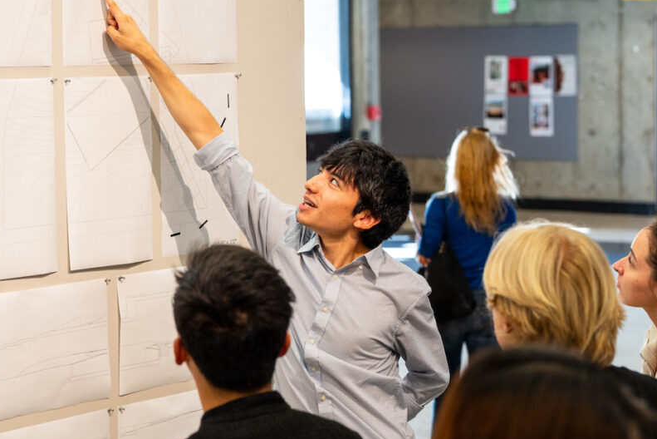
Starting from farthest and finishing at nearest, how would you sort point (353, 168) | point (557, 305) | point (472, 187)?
point (472, 187), point (353, 168), point (557, 305)

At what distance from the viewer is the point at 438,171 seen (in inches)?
517

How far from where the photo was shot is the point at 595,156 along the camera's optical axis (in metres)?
12.1

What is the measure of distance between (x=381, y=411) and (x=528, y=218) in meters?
10.1

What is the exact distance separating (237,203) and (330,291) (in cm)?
34

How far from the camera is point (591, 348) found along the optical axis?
1499 mm

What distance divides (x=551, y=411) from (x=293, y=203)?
188cm

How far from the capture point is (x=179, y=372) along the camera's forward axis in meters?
2.50

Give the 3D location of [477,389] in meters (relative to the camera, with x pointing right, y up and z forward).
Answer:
(0.16, -0.18, 0.96)

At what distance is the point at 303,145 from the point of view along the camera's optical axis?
2724 mm

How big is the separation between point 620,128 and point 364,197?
34.4 ft

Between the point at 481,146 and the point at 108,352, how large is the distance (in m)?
2.40

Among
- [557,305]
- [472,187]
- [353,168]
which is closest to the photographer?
[557,305]

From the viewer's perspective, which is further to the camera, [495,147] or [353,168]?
[495,147]

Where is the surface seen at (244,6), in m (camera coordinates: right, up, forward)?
(-0.24, 0.60, 2.54)

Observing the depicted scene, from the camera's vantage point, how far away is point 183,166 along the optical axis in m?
2.45

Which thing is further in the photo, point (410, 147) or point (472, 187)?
point (410, 147)

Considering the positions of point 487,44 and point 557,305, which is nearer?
point 557,305

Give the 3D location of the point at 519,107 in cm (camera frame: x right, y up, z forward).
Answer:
(262, 153, 1240)

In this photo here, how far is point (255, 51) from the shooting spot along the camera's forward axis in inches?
102

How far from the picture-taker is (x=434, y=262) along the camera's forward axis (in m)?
4.11

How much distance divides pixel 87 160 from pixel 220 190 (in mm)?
334

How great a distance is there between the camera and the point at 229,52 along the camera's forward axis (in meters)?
2.51
